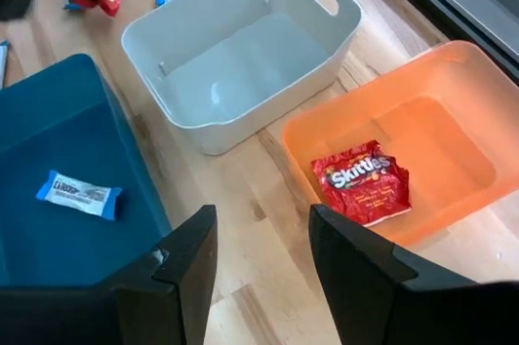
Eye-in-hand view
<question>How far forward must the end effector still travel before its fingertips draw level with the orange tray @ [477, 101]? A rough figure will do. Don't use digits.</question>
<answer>Seven inches</answer>
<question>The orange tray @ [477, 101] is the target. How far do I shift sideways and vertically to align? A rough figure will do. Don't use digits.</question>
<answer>Right eight inches and up zero inches</answer>
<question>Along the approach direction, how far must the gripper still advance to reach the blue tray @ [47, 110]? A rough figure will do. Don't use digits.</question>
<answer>Ten inches</answer>
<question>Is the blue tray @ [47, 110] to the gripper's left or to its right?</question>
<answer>Left</answer>
